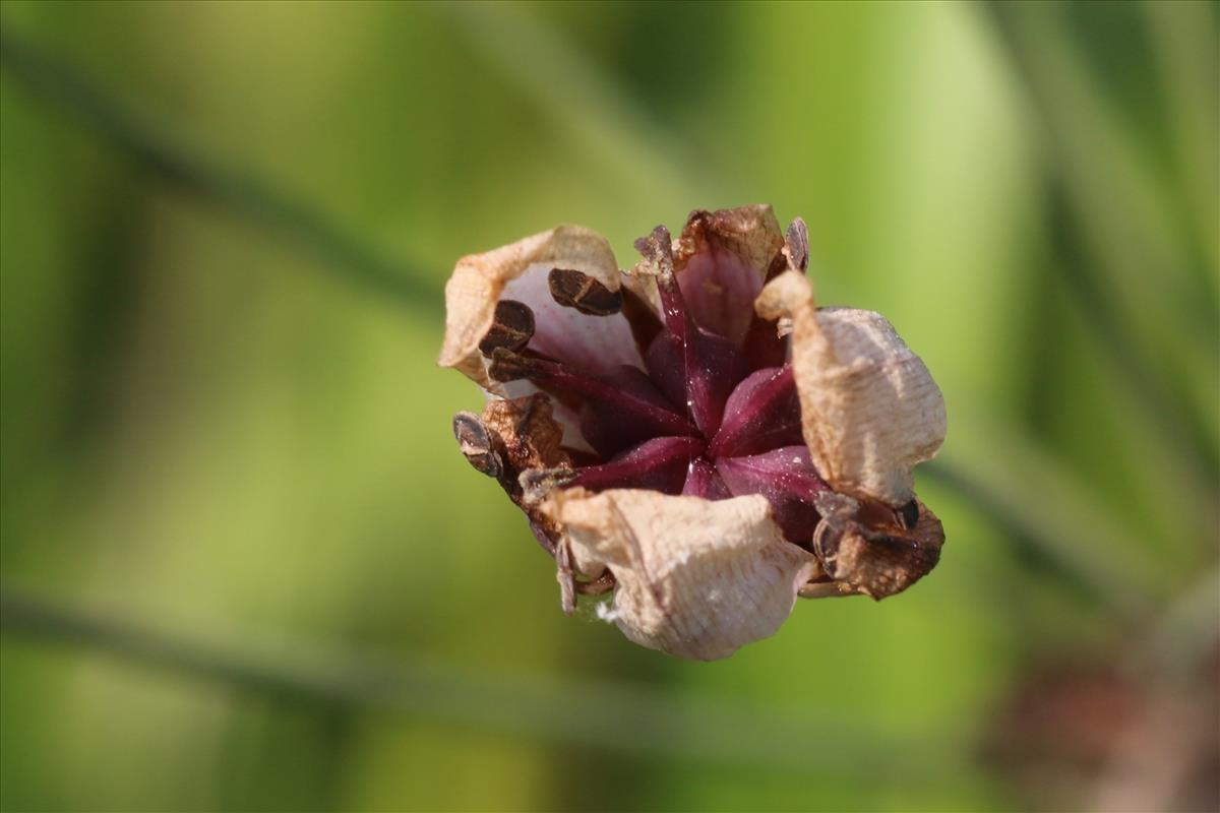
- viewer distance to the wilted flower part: 7.4 cm
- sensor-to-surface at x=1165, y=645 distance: 11.0 cm
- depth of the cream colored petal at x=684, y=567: 6.6 cm
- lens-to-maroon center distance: 7.5 cm
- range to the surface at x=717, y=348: 7.5 cm
